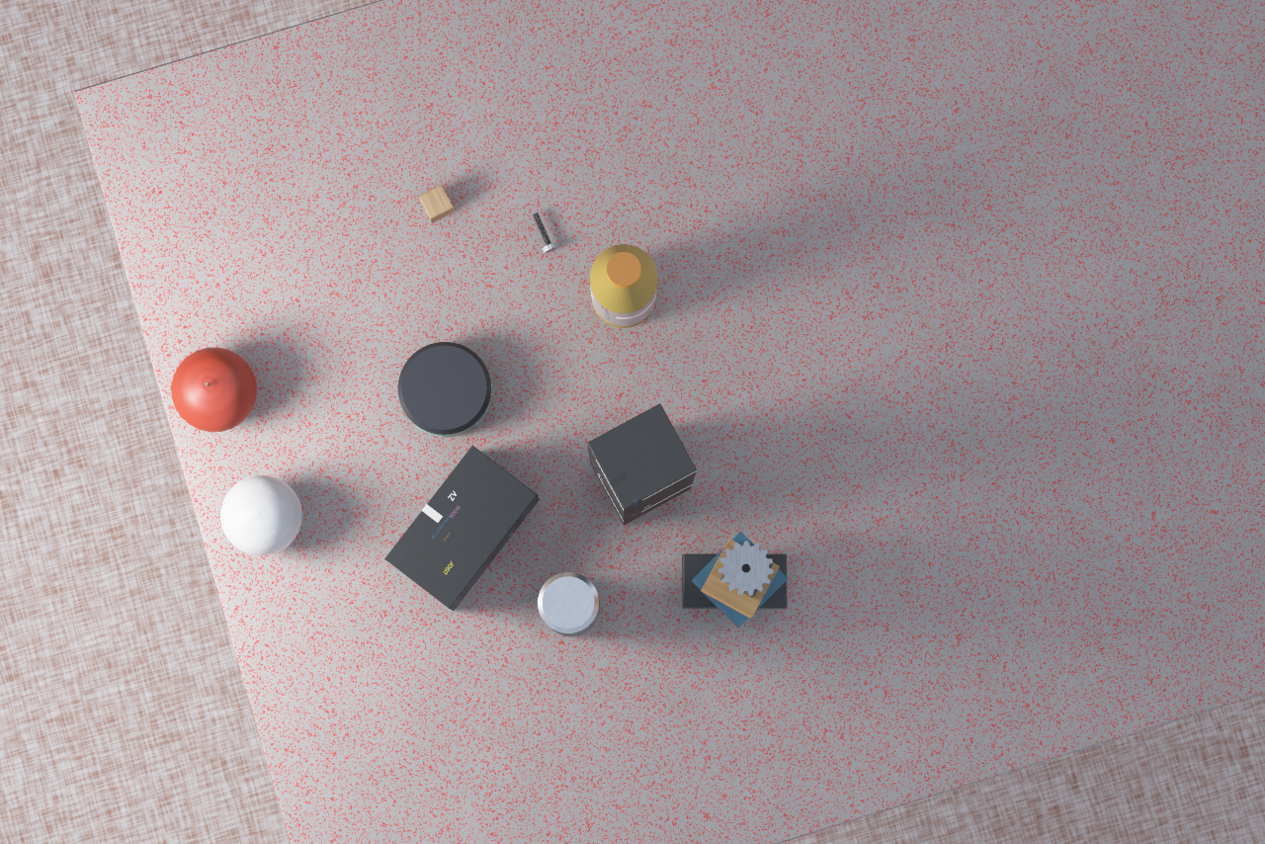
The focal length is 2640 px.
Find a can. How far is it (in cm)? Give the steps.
Pixel: (445, 389)
Edge pixels: (411, 356), (478, 423)
Size in pixels = sqrt((478 - 411)^2 + (423 - 356)^2) = 95 px
True size: about 8.6 cm
Distance from the camera = focal length * true size / size in pixels = 2640 * 8.6 / 95 = 239.0 cm
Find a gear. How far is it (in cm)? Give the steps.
Pixel: (736, 571)
Edge pixels: (726, 548), (761, 583)
Size in pixels = sqrt((761 - 726)^2 + (583 - 548)^2) = 49 px
True size: about 4.2 cm
Distance from the camera = focal length * true size / size in pixels = 2640 * 4.2 / 49 = 226.3 cm
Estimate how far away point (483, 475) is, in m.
2.356
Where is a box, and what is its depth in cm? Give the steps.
Pixel: (463, 528)
Edge pixels: (419, 584), (506, 471)
Size in pixels = sqrt((506 - 419)^2 + (584 - 471)^2) = 143 px
True size: about 12.7 cm
Distance from the camera = focal length * true size / size in pixels = 2640 * 12.7 / 143 = 234.5 cm
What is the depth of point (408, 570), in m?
2.346
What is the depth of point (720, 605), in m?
2.321
